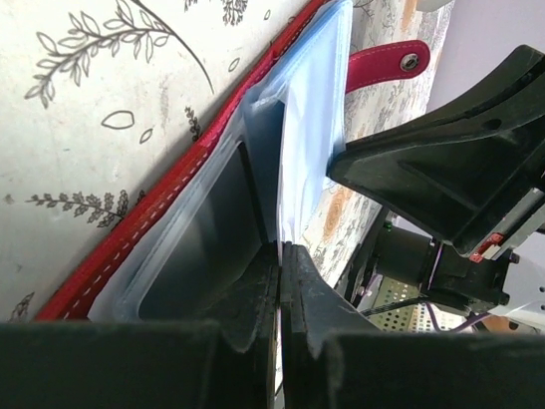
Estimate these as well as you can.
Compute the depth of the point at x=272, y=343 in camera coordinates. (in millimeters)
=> 75 mm.
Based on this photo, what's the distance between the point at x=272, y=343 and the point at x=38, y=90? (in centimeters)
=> 6 cm.
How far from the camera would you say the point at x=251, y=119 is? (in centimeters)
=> 13 cm.
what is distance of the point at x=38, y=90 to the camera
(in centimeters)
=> 7 cm.
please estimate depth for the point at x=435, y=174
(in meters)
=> 0.21 m.
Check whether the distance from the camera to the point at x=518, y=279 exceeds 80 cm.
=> No.
